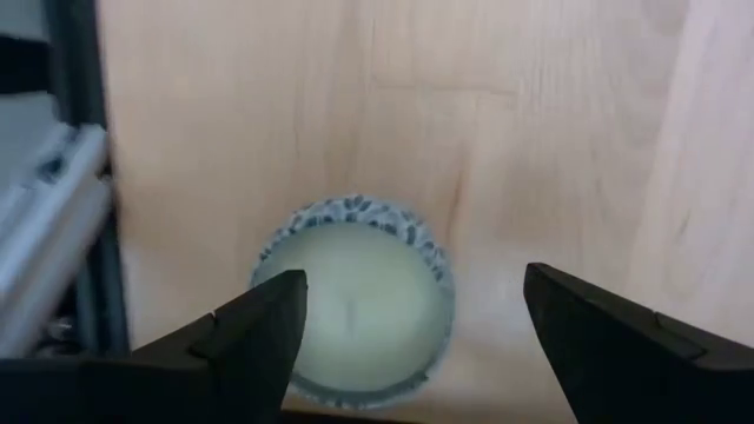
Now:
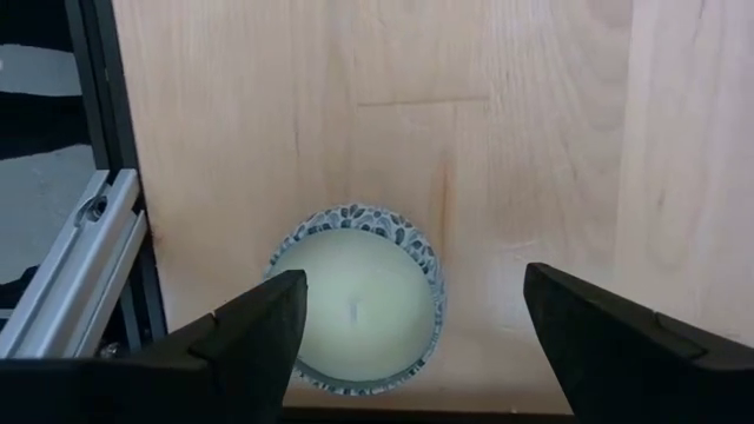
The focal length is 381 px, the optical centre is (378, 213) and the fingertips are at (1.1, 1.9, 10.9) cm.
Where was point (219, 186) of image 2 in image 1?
[203, 159]
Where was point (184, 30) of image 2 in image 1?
out of view
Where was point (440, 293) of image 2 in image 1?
[451, 302]
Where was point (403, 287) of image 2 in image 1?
[409, 293]
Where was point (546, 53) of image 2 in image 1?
[585, 48]
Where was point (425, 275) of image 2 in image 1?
[437, 281]
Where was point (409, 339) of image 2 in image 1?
[410, 349]
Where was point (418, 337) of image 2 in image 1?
[421, 348]
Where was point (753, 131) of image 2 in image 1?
out of view
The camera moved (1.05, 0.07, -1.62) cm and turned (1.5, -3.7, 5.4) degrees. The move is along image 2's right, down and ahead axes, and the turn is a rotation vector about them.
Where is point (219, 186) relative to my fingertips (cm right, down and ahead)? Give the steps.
Same point in image 1: (203, 159)
Lens distortion: small
With the camera's turn undone = (203, 159) rotated by (-1.5, 3.7, -5.4) degrees = (229, 186)
Parallax in x = 229 - 219 = 10 px
Pixels from centre = 229 - 378 = -149 px
Depth = (focal length * move right - pixels from centre * move ahead) / parallax = (381 * 1.05 - (-149) * (-1.62)) / 10 = (400.05 - 241.38) / 10 = 158.67 / 10 = 15.9 cm
Right of the camera = (x - centre x) * depth / focal length = (219 - 378) * 15.9 / 381 = -6.6 cm
Down from the camera = (y - centre y) * depth / focal length = (186 - 213) * 15.9 / 381 = -1.1 cm
From the fingertips = (right, down, depth) - fingertips = (-6.6, -1.1, 15.9) - (1.1, 1.9, 10.9) = (-7.7, -3.0, 5.0) cm
Between the fingers? no
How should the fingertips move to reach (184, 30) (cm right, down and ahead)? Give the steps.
Same point in image 1: out of view, so can't triangulate
Depth ≈ 15.1 cm
Right of the camera ≈ -7.8 cm
Down from the camera ≈ -7.4 cm
From the fingertips = (right, down, depth) - fingertips = (-7.8, -7.4, 15.1) - (1.1, 1.9, 10.9) = (-8.9, -9.3, 4.2) cm
Between the fingers? no
